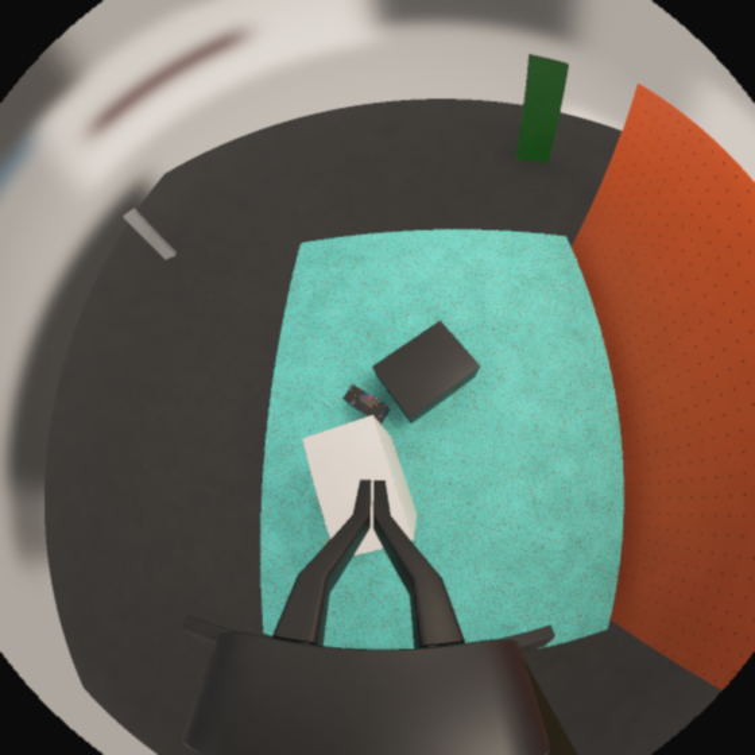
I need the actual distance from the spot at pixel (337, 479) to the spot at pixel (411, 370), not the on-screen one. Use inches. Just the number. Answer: 11
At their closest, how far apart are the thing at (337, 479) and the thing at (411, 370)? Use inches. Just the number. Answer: 2
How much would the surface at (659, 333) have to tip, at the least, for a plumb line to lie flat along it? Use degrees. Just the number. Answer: 0
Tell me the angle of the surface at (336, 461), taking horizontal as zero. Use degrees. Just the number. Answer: 0
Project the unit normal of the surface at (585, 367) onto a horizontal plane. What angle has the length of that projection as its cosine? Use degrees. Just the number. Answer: 90
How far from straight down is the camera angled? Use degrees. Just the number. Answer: 21
